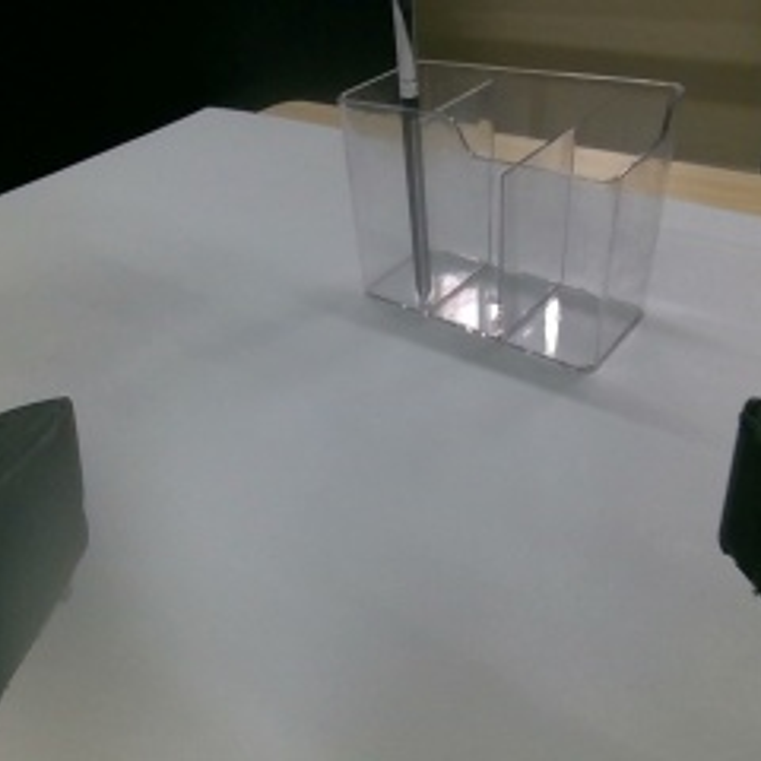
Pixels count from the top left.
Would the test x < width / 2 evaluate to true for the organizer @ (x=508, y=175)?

no

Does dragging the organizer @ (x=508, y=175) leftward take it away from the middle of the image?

no

